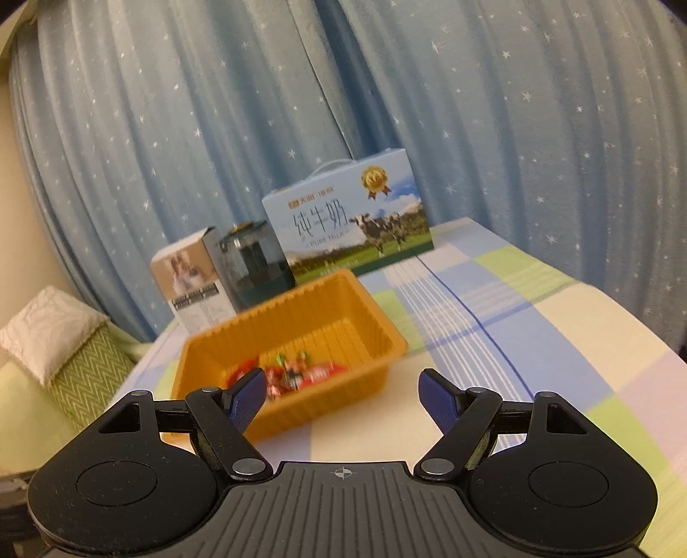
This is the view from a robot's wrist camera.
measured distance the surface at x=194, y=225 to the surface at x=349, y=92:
24.4in.
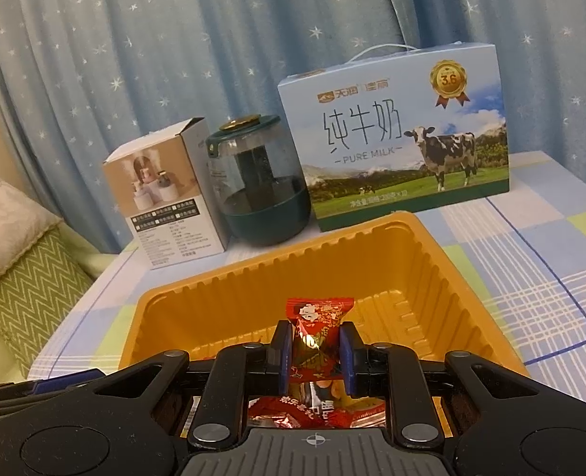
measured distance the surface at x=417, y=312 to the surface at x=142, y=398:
10.1in.
